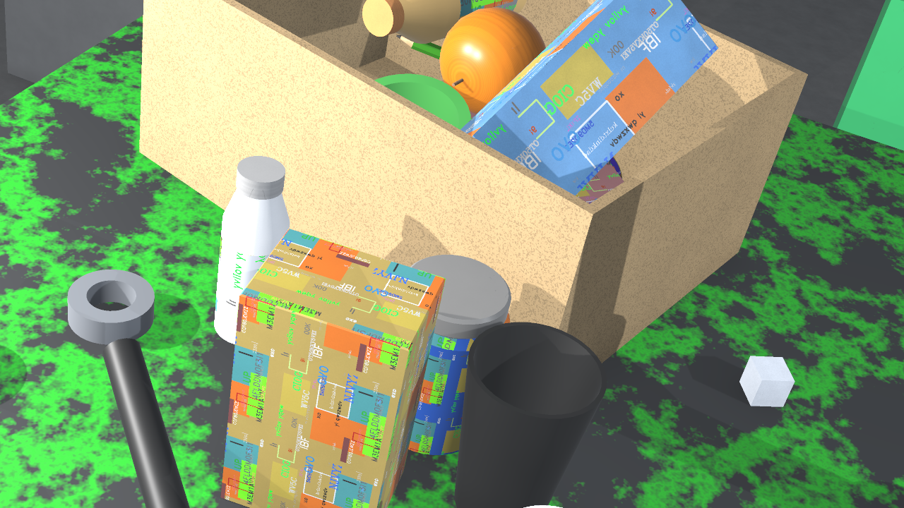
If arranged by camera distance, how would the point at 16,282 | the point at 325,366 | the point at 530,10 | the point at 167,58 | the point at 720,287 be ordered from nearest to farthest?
the point at 325,366 → the point at 16,282 → the point at 167,58 → the point at 720,287 → the point at 530,10

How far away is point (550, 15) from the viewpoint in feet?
3.44

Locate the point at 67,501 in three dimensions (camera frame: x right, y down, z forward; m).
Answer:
(-0.219, 0.141, 0.701)

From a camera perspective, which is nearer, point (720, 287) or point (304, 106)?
point (304, 106)

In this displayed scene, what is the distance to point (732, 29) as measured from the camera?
3.46 meters

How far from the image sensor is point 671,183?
806 mm

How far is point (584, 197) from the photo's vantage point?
91.2cm

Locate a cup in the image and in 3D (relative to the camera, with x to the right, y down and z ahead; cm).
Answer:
(515,438), at (3.5, 10.1, 67.5)

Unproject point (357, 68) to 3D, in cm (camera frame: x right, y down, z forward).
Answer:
(-9.0, -17.5, 115.9)

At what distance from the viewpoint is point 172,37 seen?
0.91m

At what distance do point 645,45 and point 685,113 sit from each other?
0.19 metres

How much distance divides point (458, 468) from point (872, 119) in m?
1.92

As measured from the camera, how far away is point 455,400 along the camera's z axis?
745 millimetres

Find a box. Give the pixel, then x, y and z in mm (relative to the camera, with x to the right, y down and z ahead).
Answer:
[326,377], at (-66, 65, 645)

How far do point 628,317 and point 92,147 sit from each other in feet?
1.47

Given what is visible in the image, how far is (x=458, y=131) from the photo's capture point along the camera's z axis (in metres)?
0.77

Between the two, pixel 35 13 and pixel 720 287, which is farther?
pixel 35 13

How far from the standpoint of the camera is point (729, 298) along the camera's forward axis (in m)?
0.97

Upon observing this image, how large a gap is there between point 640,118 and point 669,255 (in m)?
0.12
